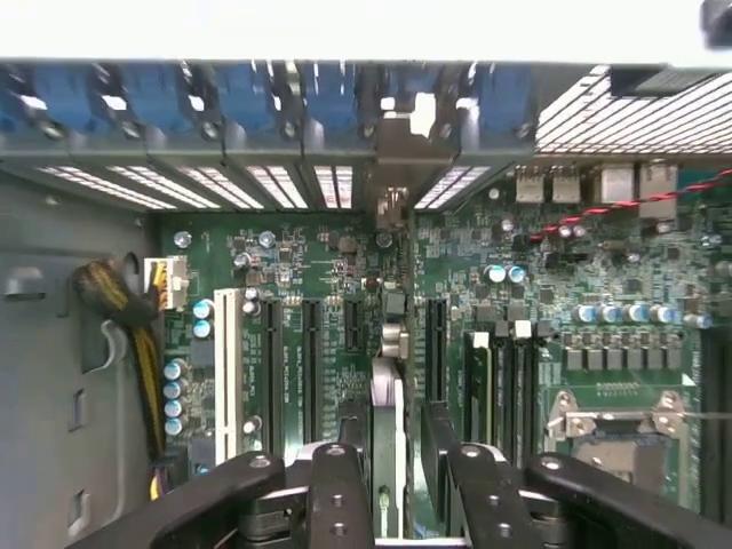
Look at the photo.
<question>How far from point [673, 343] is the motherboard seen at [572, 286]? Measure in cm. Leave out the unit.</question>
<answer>6.2</answer>
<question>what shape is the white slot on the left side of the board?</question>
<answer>long, narrow rectangle</answer>
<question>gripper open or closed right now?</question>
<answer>partly open</answer>
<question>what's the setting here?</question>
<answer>inside an open computer case</answer>
